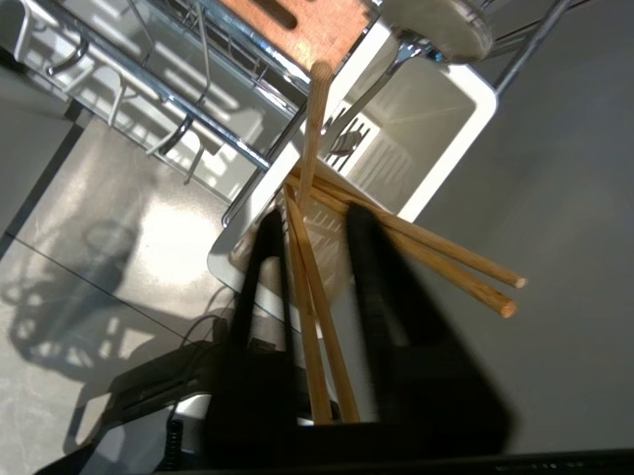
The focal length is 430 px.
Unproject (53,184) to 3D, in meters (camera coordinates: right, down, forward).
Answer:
(-0.462, -0.093, 0.718)

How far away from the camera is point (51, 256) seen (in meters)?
0.748

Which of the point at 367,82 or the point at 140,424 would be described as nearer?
the point at 367,82

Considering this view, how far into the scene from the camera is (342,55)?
224 mm

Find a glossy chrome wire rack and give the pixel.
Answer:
[206,106]

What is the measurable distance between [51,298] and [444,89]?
2.635ft

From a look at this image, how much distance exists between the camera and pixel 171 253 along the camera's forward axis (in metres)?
0.778

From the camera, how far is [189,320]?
82.1 centimetres

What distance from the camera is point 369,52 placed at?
220mm

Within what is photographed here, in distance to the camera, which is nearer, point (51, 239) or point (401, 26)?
point (401, 26)

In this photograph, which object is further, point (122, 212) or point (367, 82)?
point (122, 212)

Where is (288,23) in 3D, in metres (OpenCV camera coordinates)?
(-0.015, -0.108, 0.217)

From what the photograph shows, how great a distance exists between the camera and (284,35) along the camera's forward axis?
21.8 cm

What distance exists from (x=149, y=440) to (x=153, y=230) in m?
0.354

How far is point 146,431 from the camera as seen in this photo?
0.591 m

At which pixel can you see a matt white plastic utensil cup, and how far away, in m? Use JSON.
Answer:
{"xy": [457, 139], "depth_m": 0.241}

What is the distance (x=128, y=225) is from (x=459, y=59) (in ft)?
2.253

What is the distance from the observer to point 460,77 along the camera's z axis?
0.749ft

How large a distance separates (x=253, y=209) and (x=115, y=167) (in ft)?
2.018
